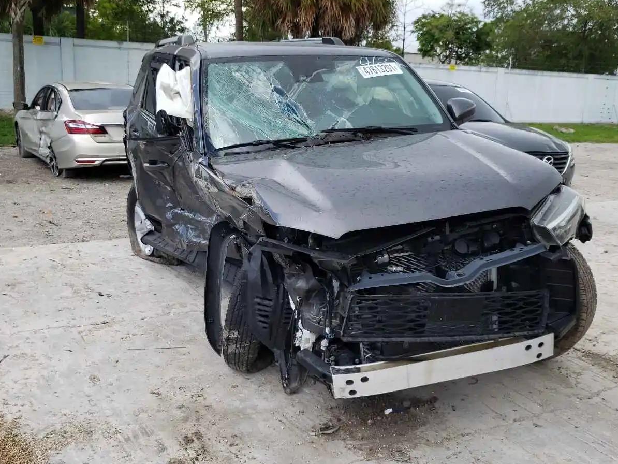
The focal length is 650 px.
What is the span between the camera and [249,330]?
12.1ft

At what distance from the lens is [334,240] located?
2999 millimetres

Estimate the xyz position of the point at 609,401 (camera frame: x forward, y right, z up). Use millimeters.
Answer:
(3655, 1705, -962)

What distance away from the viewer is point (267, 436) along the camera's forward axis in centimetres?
331

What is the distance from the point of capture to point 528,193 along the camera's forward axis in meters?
3.19

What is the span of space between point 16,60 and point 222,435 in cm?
1593

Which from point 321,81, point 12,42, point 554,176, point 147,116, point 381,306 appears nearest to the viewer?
point 381,306

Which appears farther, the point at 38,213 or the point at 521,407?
the point at 38,213

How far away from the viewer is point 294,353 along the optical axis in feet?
10.7

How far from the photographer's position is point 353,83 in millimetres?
4533

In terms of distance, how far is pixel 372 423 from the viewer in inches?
134

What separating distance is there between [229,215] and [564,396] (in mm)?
2165

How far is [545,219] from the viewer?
3176mm

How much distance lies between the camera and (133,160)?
5.78 metres

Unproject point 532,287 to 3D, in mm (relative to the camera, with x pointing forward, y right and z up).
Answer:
(3381, 1163, -287)

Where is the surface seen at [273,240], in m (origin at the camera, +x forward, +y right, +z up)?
(3.13, -0.17, -0.04)

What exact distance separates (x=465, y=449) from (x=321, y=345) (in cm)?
91

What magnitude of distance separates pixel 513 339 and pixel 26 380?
2772mm

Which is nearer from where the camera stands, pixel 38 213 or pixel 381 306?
pixel 381 306

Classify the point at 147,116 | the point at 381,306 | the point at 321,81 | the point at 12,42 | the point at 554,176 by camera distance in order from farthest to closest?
the point at 12,42
the point at 147,116
the point at 321,81
the point at 554,176
the point at 381,306

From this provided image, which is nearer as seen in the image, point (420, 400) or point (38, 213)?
point (420, 400)

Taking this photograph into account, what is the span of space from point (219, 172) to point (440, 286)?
54.1 inches

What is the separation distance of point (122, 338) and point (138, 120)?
7.01 ft
